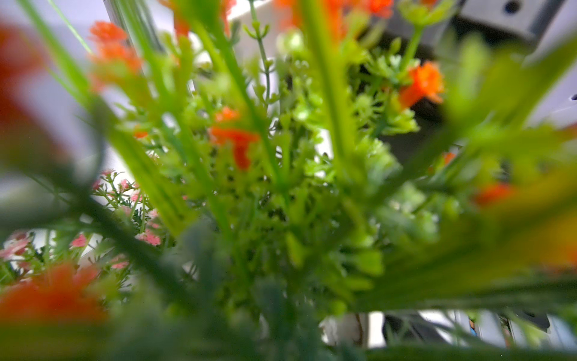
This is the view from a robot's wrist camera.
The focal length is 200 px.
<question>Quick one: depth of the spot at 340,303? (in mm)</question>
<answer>69 mm</answer>
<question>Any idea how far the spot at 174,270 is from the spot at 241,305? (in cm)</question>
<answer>3.1 cm</answer>
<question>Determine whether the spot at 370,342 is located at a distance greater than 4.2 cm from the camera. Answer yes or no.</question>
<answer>yes</answer>
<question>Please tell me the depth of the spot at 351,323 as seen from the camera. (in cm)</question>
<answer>7.2 cm</answer>
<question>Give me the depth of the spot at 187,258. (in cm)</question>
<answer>6.3 cm</answer>
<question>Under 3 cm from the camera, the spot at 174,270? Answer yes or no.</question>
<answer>no</answer>
